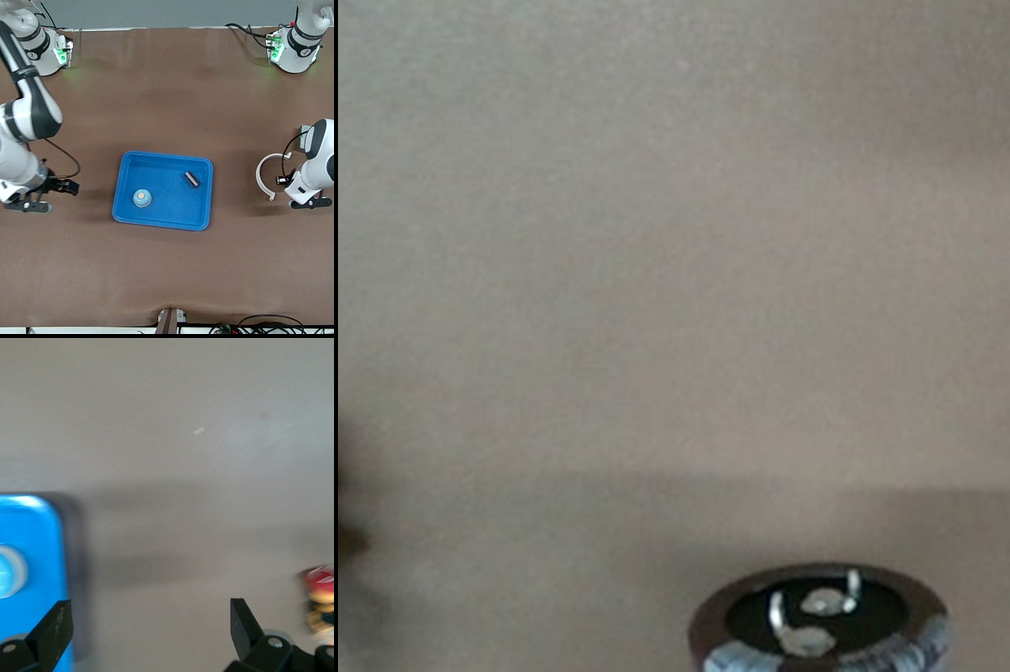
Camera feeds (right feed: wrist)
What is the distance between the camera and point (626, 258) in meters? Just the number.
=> 0.173
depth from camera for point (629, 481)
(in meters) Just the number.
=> 0.184
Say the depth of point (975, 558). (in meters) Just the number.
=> 0.175
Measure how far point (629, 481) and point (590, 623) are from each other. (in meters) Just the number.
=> 0.027
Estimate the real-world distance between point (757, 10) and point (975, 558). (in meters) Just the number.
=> 0.089
